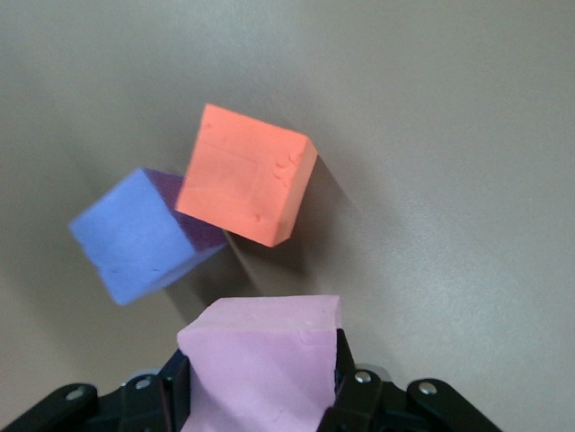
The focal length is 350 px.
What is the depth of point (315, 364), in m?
0.123
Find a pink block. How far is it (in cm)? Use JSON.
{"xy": [265, 359], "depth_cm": 12.5}
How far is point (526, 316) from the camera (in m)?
0.219
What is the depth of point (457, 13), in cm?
21.9
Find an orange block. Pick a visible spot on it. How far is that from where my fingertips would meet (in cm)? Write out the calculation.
Where the fingertips would meet: pixel (266, 344), depth ≈ 16.4 cm
Orange block: pixel (244, 175), depth ≈ 18.5 cm
Forward = object depth - fingertip depth = 18.5 - 16.4 = 2.1 cm
Right of the fingertips ≈ -1.3 cm
Down from the fingertips ≈ -8.2 cm
Distance = sqrt(forward^2 + right^2 + down^2) = sqrt(2.1^2 + (-1.3)^2 + (-8.2)^2) = 8.6 cm
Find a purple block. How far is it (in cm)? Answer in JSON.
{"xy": [135, 237], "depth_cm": 20.0}
